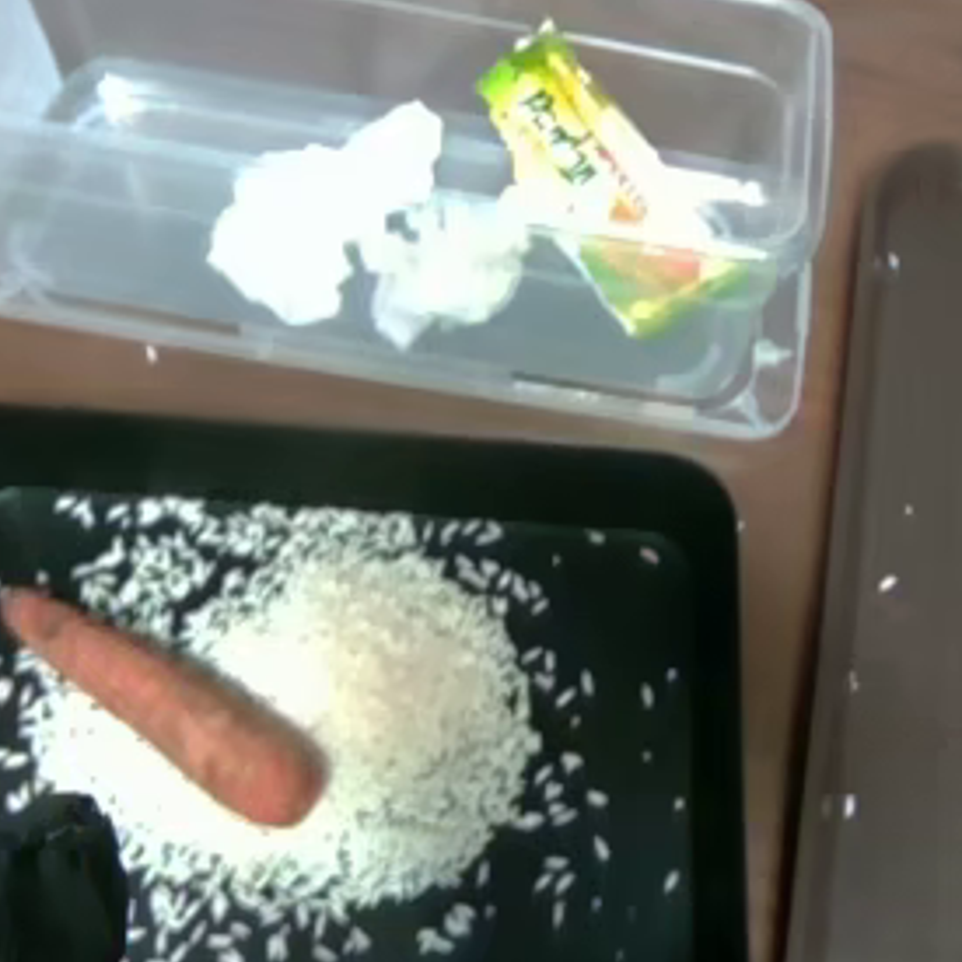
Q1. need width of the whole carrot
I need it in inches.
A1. Looks like 1.1 in.

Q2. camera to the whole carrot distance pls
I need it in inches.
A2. I'd say 13.4 in.

